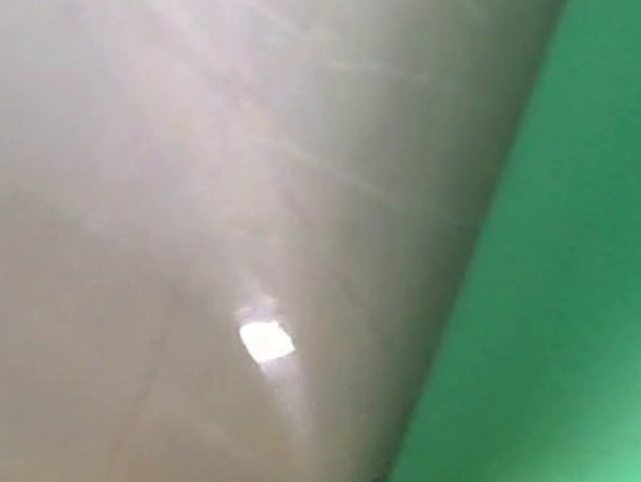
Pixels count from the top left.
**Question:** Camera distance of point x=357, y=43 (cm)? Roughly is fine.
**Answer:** 7 centimeters

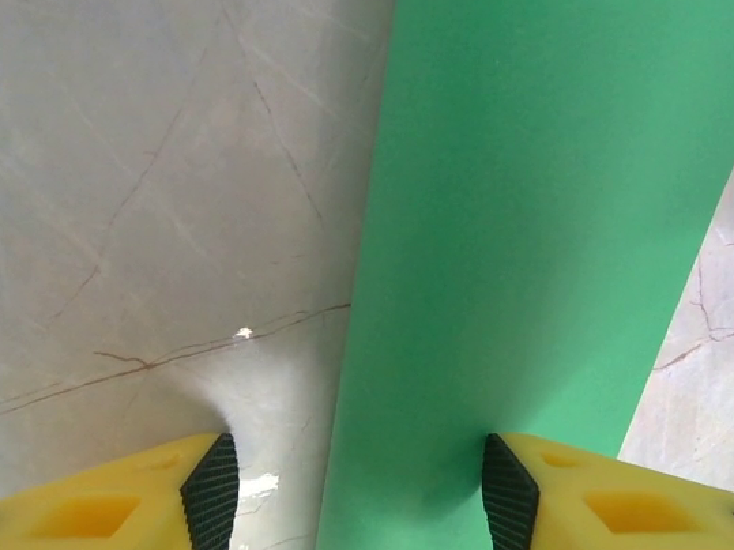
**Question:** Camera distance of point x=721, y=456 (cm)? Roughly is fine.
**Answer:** 17 centimeters

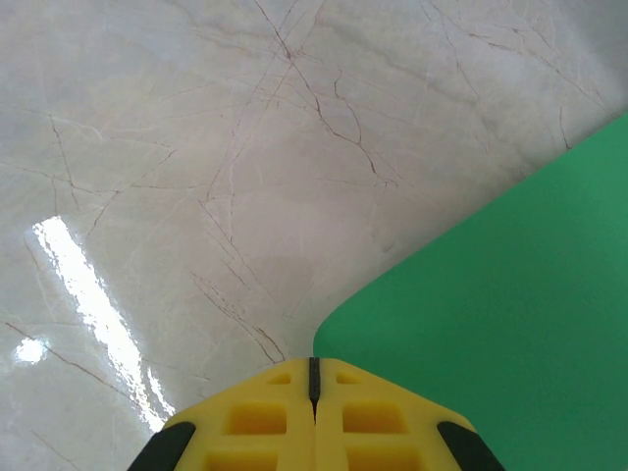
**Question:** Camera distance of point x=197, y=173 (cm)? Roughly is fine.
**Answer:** 13 centimeters

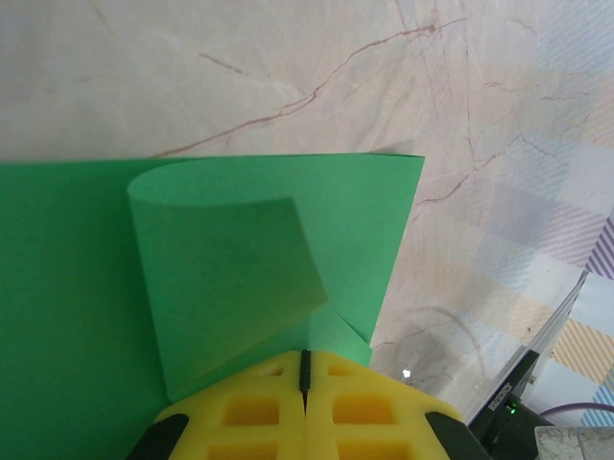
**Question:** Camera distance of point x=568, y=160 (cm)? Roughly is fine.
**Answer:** 21 centimeters

